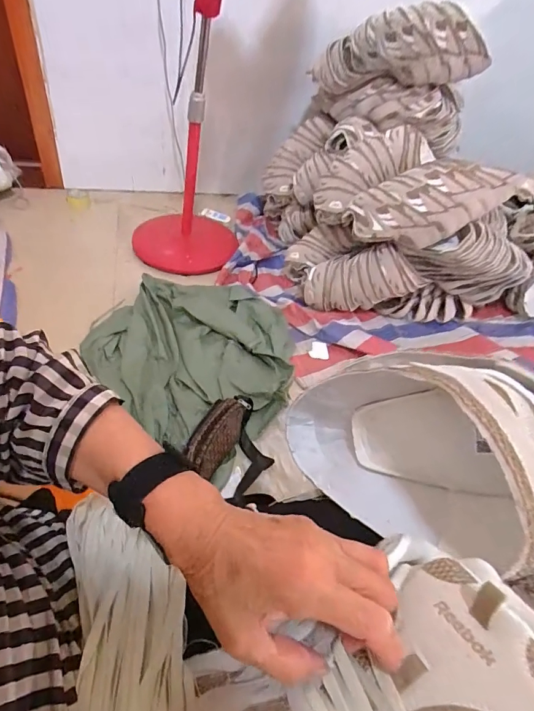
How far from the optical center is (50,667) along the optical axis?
21.6 cm

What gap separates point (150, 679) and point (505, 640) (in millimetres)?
219

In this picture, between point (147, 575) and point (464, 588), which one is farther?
point (147, 575)

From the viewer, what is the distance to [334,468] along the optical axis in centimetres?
42.6

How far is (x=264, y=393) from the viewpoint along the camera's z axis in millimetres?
1024

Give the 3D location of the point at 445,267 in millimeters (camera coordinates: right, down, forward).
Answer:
(508, -247, 1308)

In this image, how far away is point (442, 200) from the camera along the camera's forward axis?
1.229 meters

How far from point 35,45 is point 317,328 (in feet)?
5.420

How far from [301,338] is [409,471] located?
0.944 meters

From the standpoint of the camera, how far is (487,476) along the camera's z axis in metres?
0.346

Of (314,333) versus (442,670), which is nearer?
(442,670)

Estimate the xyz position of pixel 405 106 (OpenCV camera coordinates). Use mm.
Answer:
(436, -824, 1512)

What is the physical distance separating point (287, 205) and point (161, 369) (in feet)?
3.006

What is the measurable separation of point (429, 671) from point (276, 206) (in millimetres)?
1726

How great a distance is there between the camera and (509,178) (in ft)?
4.231

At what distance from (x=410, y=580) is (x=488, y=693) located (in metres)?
0.064

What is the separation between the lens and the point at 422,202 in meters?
1.210

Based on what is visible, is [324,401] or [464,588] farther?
[324,401]

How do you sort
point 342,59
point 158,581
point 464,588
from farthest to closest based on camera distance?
point 342,59, point 158,581, point 464,588

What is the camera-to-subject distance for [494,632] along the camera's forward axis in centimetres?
21.1

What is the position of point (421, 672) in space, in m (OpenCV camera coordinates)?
(0.078, 0.169, 0.208)

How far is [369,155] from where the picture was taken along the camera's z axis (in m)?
1.380

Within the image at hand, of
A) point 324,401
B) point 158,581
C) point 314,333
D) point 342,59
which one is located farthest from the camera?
point 342,59
